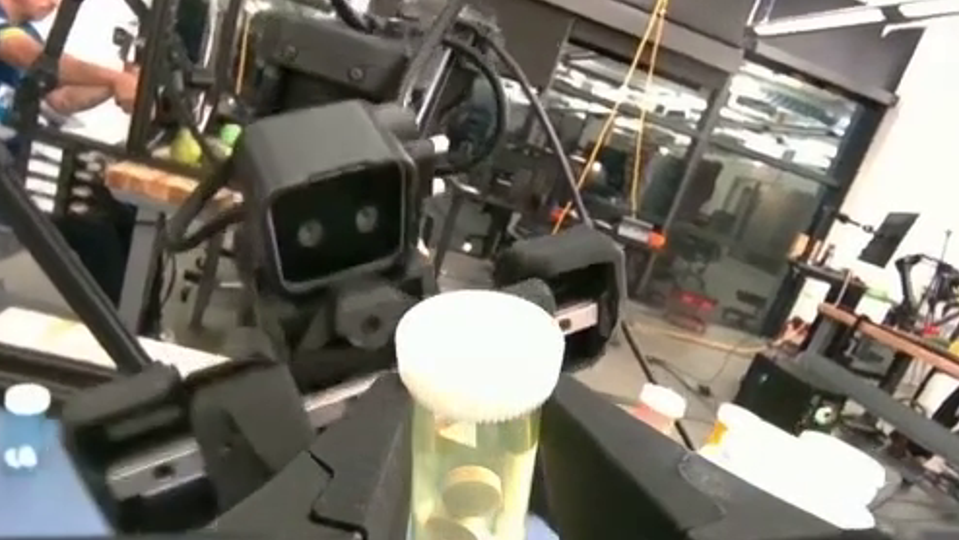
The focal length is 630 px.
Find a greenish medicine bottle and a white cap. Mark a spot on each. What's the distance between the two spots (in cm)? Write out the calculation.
Greenish medicine bottle: pixel (466, 507), depth ≈ 10.6 cm
White cap: pixel (480, 358), depth ≈ 9.6 cm
Difference across the image ≈ 2.6 cm
Depth difference = 10.6 - 9.6 = 1.0 cm
Straight-line distance = √(difference across the image² + depth difference²) = √(2.6² + 1.0²) = 2.8 cm
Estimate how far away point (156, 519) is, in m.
0.179
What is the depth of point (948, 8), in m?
3.064
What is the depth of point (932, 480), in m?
3.053
